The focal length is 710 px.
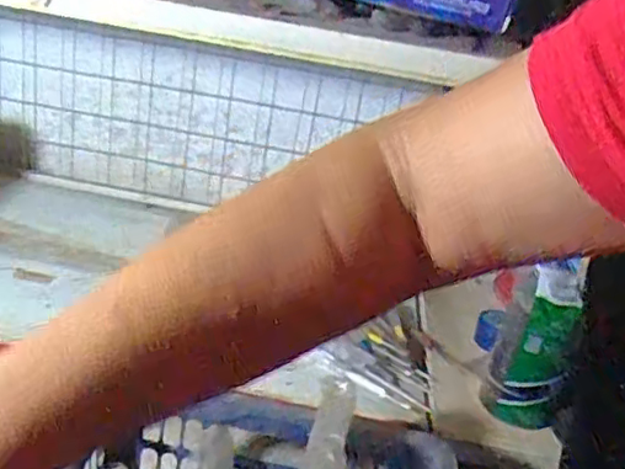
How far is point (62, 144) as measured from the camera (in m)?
1.063

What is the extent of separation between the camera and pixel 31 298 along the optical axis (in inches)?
31.94

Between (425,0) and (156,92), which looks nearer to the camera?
(425,0)

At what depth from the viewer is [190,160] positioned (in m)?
1.106

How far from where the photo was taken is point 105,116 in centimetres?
106.1

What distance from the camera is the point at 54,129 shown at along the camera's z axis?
3.477 ft

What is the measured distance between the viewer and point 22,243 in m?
0.895

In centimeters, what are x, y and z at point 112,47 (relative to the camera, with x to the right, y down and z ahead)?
(-28.3, -26.5, 97.9)

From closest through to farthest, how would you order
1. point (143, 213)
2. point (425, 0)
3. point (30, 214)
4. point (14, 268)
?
1. point (425, 0)
2. point (14, 268)
3. point (30, 214)
4. point (143, 213)

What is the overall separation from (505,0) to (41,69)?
687 millimetres

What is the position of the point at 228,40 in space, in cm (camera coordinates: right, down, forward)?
(-7.2, -16.7, 60.0)

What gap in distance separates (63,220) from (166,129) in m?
0.219

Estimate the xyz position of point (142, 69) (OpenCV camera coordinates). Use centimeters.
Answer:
(-25.0, -24.2, 101.5)

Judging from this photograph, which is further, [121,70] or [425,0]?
[121,70]

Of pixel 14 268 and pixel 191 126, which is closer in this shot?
pixel 14 268

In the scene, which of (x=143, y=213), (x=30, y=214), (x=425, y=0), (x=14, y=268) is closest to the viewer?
(x=425, y=0)

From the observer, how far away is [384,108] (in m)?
1.028

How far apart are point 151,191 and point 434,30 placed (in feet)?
2.082

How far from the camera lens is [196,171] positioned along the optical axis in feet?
3.643

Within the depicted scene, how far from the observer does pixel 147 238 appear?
0.994m

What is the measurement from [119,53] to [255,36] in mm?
465

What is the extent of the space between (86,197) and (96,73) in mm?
188

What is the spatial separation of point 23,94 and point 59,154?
10.3cm
